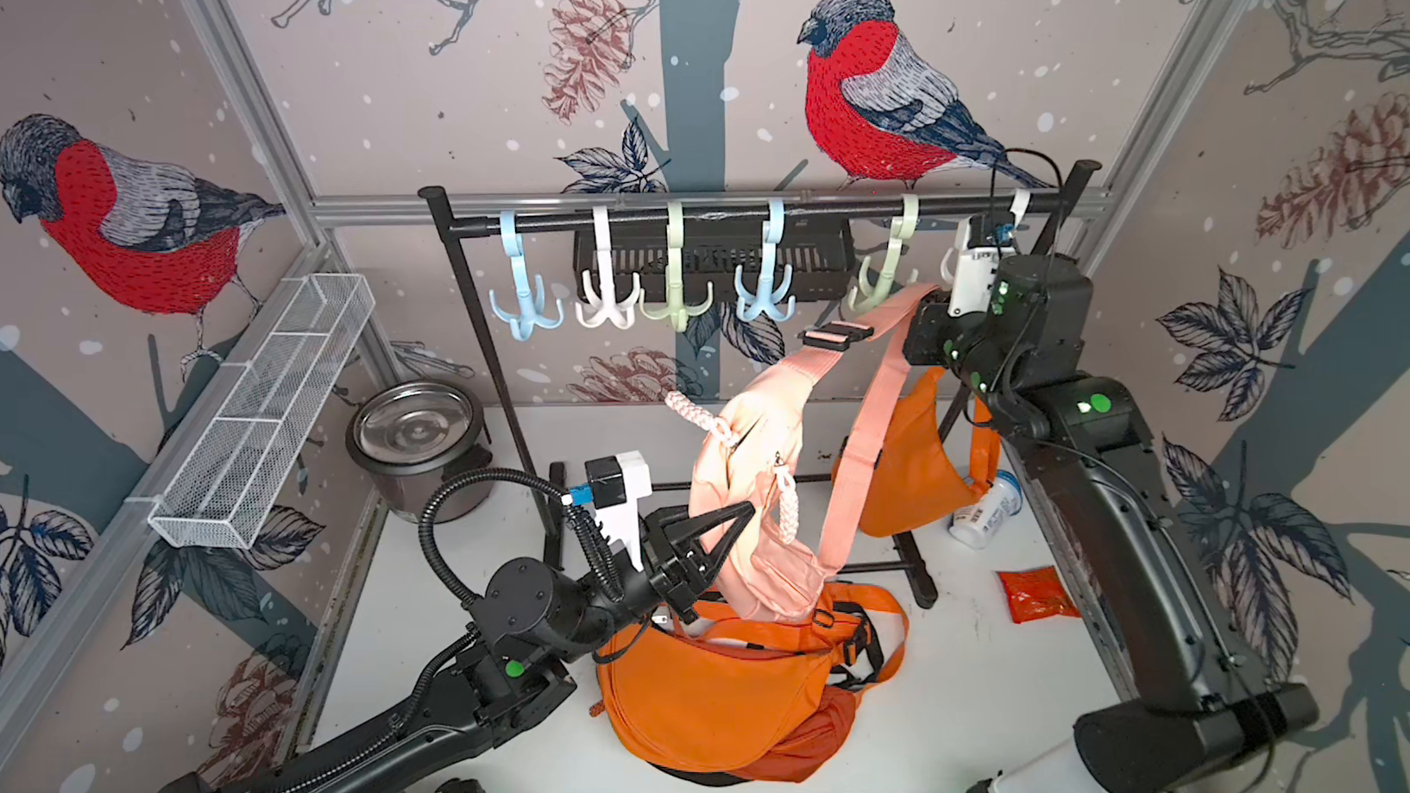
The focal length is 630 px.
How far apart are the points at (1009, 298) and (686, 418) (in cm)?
27.1
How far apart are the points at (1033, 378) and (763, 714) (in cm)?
50.3
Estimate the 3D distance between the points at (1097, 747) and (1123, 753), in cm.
2.2
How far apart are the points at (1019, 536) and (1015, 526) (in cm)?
1.7
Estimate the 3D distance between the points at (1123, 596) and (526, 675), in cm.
45.5
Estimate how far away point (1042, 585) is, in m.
0.957
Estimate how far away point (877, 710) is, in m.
0.858
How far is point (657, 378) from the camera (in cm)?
124.1
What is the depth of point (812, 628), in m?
0.910
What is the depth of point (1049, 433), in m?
0.474
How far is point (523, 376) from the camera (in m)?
1.236
